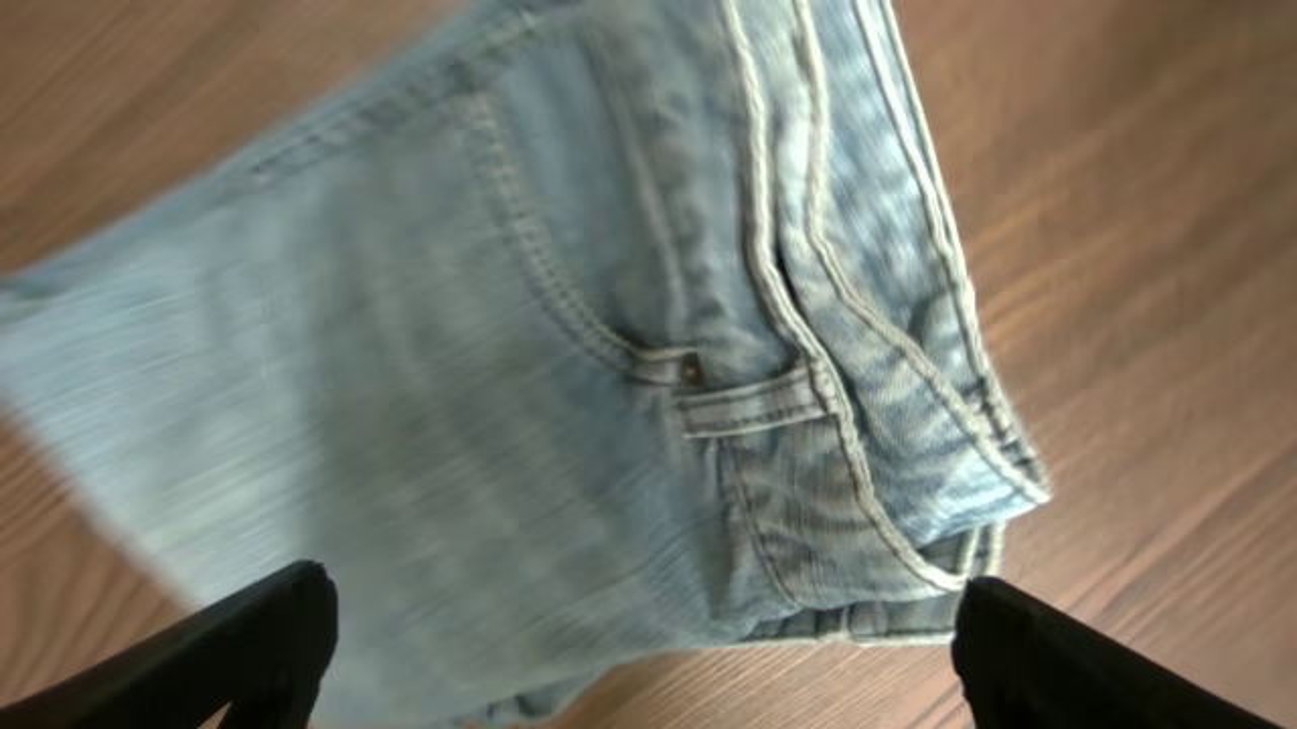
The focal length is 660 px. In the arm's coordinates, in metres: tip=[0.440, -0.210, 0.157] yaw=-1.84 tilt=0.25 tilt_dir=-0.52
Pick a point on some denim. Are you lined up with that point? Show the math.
Denim: at (548, 203)
Spot straight below the gripper: (621, 365)
Offset right in the image ≈ -0.026 m
Offset up in the image ≈ 0.059 m
Image right, in the arm's axes = (cos(yaw), sin(yaw)) = (cos(-1.84), sin(-1.84)) = (-0.266, -0.964)
Image up, in the arm's axes = (-sin(yaw), cos(yaw)) = (0.964, -0.266)
Move = offset right × image right + offset up × image up = -0.026 × (-0.266, -0.964) + 0.059 × (0.964, -0.266) = (0.064, 0.009) m
New position = tip + move = (0.440, -0.210) + (0.064, 0.009) = (0.504, -0.201) m
Distance to move = √(0.064² + 0.009²) = 0.065 m
Lined up (within 0.02 m)? 0.065 ≥ 0.02, so no
